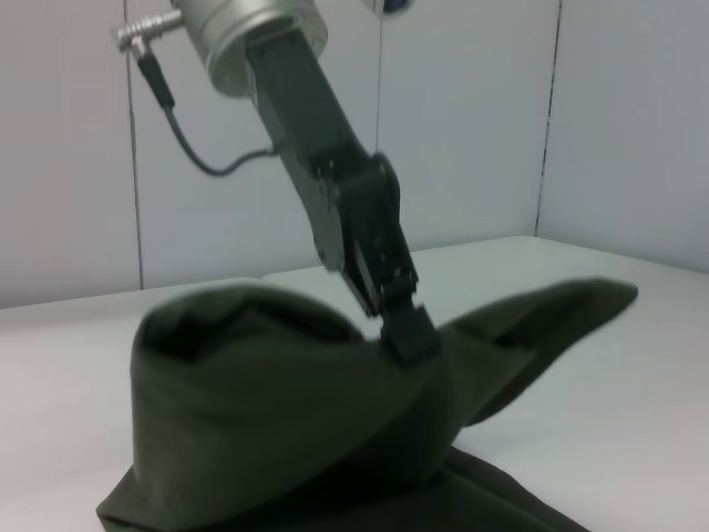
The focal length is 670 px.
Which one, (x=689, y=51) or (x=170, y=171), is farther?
(x=689, y=51)

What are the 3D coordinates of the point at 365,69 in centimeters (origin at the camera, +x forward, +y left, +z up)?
(103.2, -0.6, 30.5)

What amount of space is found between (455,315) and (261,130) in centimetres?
39.1

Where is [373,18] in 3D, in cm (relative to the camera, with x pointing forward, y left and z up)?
(101.9, -2.0, 37.7)

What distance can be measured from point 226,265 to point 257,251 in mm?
52

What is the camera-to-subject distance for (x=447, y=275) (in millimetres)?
1002

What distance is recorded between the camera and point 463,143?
1180mm

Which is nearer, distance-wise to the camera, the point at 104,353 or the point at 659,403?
the point at 659,403

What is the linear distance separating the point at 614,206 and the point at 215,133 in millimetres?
689

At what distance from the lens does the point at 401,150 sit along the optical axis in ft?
3.64

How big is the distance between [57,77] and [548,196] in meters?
0.88

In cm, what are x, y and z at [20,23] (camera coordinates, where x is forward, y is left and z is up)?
(77.2, 38.8, 27.9)

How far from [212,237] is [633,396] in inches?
23.78

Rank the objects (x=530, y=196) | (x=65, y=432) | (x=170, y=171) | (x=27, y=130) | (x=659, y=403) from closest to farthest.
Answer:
(x=65, y=432) < (x=659, y=403) < (x=27, y=130) < (x=170, y=171) < (x=530, y=196)

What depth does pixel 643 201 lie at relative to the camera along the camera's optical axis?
3.690ft

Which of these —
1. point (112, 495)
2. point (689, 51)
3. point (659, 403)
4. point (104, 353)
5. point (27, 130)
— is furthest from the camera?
point (689, 51)

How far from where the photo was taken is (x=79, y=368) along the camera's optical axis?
0.64 m

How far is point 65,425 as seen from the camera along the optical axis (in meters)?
0.53

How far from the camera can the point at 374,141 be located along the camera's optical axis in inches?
42.43

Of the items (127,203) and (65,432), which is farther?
(127,203)

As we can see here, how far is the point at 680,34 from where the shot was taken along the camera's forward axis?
103.6cm

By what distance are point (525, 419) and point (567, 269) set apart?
550 mm

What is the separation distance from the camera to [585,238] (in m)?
1.23
